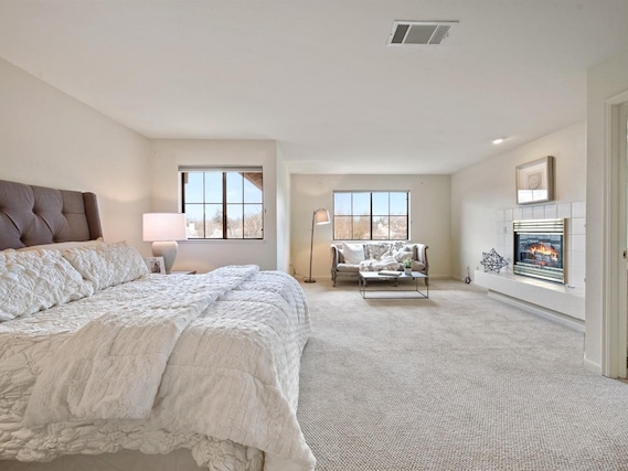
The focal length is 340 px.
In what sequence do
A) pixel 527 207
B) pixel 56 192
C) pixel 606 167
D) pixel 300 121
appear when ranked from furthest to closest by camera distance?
pixel 527 207, pixel 300 121, pixel 56 192, pixel 606 167

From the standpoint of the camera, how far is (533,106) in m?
3.30

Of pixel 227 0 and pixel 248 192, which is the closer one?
pixel 227 0

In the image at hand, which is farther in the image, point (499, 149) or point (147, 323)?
point (499, 149)

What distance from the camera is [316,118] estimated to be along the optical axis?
3718 mm

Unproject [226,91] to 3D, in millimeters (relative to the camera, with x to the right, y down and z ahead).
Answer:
(-763, -1271, 2978)

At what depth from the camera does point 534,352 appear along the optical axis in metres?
2.75

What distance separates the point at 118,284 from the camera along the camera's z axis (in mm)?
2493

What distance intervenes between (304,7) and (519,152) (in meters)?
4.31

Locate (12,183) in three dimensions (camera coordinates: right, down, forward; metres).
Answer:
(-2.07, -0.36, 2.39)

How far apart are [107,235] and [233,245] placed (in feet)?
4.80

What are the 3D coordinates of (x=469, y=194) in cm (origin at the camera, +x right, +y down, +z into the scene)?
(304, -80, 644)

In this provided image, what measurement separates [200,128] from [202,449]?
145 inches

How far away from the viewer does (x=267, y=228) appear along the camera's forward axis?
458cm

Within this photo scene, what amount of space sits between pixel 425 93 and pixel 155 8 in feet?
7.20

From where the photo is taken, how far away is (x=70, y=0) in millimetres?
1836

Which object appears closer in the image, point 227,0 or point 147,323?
point 147,323

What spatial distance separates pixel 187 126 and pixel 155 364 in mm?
3476

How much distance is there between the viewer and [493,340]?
10.0 ft

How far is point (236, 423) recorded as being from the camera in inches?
42.8

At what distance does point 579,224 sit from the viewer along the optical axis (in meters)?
3.73

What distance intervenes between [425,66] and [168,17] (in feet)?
5.78

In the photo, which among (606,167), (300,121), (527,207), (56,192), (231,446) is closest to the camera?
(231,446)
